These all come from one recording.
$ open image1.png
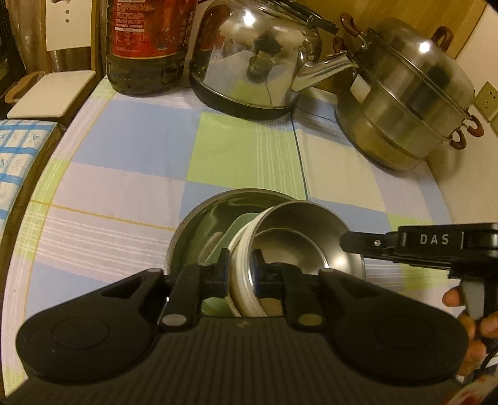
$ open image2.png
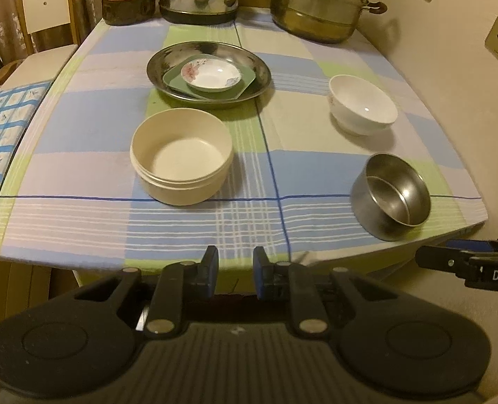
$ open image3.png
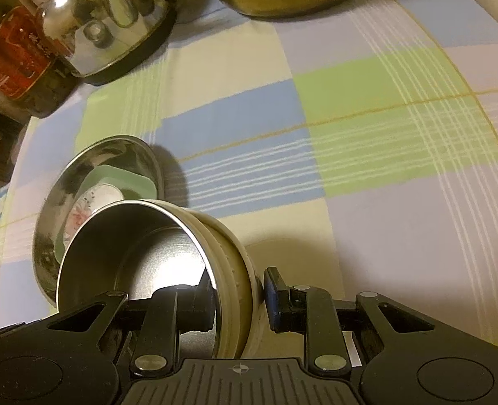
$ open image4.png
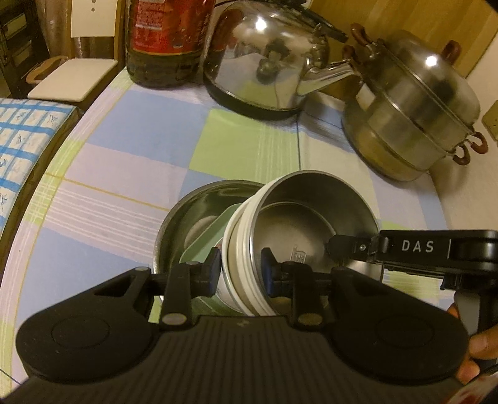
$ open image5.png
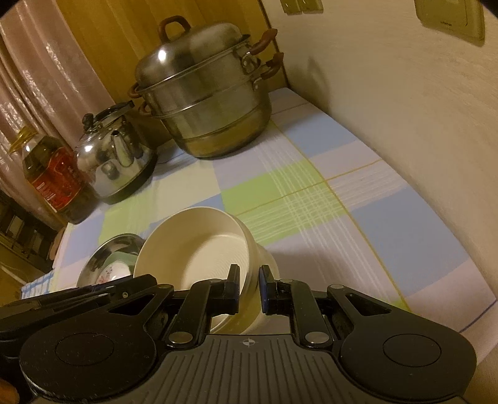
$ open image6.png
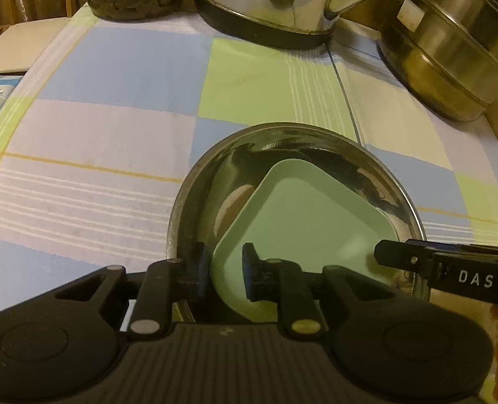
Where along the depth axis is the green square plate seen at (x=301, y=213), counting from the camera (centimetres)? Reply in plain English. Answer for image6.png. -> The camera is 22.3 cm from the green square plate seen at (x=301, y=213).
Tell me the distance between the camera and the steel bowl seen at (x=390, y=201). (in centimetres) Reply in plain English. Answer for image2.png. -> Looks like 34.4 cm.
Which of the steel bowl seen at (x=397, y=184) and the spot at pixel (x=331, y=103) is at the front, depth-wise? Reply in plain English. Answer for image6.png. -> The steel bowl seen at (x=397, y=184) sits closer.
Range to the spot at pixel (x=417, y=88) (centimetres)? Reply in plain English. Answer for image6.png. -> 35.1 cm, roughly.
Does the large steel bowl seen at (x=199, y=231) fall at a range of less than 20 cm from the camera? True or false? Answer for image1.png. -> False.
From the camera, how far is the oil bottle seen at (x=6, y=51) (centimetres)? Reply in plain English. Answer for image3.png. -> Close to 37.2 cm.
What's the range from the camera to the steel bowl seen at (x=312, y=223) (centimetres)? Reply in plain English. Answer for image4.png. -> Somewhere near 19.0 cm.
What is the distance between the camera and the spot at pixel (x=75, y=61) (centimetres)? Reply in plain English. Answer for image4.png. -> 89.5 cm.
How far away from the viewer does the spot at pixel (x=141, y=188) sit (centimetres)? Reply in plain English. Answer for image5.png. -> That's 57.6 cm.
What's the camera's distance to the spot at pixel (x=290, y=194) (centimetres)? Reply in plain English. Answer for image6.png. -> The camera is 22.8 cm from the spot at pixel (x=290, y=194).
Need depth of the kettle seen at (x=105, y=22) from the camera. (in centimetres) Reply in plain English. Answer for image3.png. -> Maybe 37.9 cm.
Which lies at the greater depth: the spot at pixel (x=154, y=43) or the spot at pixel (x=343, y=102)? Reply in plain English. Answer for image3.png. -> The spot at pixel (x=154, y=43) is deeper.
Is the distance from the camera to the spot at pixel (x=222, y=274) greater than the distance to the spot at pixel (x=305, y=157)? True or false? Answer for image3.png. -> False.
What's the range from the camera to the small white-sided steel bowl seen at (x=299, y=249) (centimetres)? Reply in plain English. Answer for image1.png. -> It's 20.1 cm away.
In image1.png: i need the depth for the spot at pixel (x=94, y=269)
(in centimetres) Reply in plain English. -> Its depth is about 20.8 cm.
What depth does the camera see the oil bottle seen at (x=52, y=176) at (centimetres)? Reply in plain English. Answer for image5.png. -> About 48.2 cm from the camera.
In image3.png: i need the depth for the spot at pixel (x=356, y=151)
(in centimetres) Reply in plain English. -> Its depth is about 25.5 cm.
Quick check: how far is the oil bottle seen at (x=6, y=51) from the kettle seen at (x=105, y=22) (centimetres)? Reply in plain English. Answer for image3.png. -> 21.4 cm
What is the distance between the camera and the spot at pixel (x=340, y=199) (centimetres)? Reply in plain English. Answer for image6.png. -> Its depth is about 23.5 cm.
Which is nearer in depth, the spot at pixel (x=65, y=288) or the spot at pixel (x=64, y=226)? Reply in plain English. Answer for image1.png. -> I'd say the spot at pixel (x=65, y=288).
